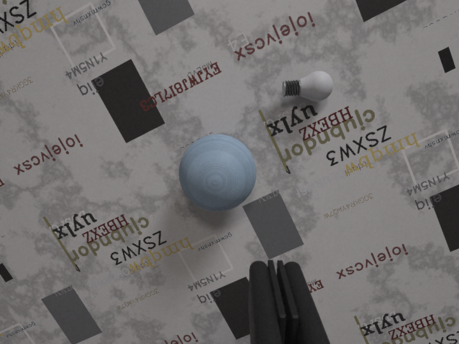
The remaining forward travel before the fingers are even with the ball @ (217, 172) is eighty-six millimetres.
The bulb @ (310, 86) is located one hundred fifty-two millimetres from the end effector's fingertips.
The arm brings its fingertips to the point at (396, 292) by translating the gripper one hundred twenty-nine millimetres right, ninety-seven millimetres down and one hundred forty-one millimetres forward.
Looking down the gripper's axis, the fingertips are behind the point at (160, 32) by one hundred forty-three millimetres.
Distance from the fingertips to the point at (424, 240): two hundred nine millimetres.
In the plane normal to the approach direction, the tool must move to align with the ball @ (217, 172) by twenty-seven millimetres left and twenty-five millimetres up.
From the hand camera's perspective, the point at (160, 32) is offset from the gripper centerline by one hundred twenty-one millimetres up.
